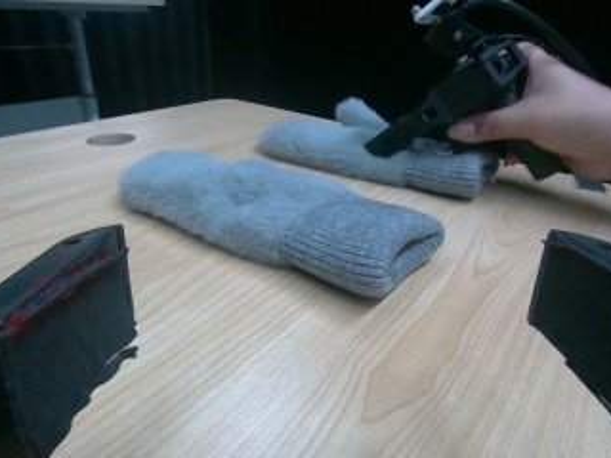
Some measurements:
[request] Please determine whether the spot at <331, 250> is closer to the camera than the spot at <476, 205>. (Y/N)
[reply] Y
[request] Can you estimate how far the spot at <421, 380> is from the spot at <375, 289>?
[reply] 5.0 centimetres
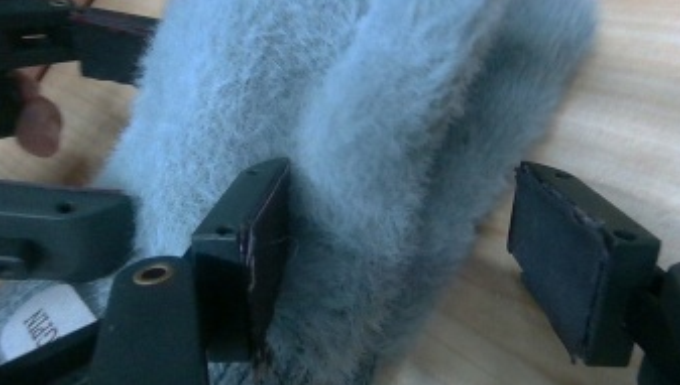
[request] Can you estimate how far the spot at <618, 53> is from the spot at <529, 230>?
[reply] 7.1 centimetres
